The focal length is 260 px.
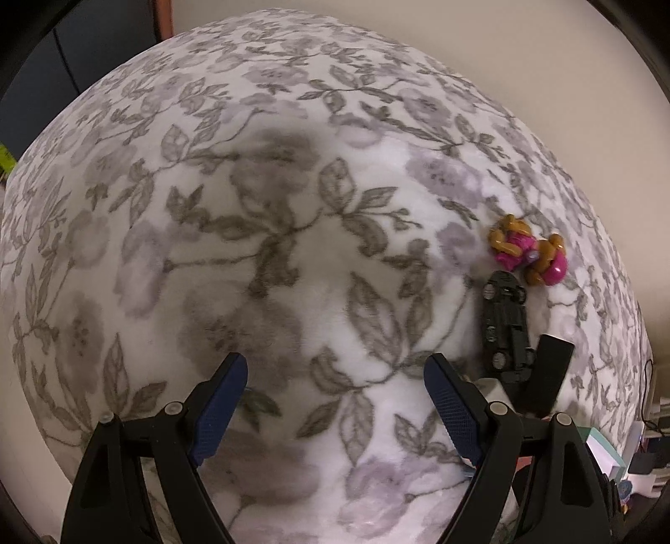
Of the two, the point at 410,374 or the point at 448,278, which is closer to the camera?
the point at 410,374

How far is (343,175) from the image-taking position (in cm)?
17.0

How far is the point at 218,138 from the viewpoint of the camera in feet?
0.544

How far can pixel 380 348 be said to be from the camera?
14.1 cm

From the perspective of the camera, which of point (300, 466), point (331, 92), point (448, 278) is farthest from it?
point (331, 92)

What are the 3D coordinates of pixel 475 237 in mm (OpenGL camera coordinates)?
(109, 39, -174)

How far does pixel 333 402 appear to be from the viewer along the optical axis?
0.129 m

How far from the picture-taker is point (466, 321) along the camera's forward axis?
15.4 cm

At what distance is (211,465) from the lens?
108 mm

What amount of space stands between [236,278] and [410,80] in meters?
0.311

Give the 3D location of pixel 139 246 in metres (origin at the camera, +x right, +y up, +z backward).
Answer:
(-0.130, 0.028, -0.135)

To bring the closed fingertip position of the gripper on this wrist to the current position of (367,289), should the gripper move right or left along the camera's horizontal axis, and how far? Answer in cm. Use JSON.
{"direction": "right", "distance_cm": 2.0}

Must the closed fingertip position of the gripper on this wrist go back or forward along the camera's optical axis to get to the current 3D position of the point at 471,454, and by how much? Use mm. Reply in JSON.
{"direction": "back", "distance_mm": 69}

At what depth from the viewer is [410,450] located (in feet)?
0.417

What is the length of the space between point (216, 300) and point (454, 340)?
14.6cm

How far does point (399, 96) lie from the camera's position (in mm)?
217

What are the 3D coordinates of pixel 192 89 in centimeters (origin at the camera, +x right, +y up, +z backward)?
(-15.2, 21.4, -18.3)

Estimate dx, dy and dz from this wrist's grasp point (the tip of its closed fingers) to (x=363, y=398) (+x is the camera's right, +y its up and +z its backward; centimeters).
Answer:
(1.7, -2.6, -0.2)

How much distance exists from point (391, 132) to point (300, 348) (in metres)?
0.192

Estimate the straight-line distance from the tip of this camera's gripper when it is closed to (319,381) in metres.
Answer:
0.017

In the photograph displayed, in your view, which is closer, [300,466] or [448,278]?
[300,466]

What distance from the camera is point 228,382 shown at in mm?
91

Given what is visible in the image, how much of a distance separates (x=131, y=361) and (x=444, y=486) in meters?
0.215

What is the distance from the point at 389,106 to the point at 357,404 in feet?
0.855

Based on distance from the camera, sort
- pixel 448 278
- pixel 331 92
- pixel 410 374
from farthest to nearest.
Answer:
1. pixel 331 92
2. pixel 448 278
3. pixel 410 374

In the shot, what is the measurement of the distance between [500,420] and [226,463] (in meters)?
0.135

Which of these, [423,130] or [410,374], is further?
[423,130]
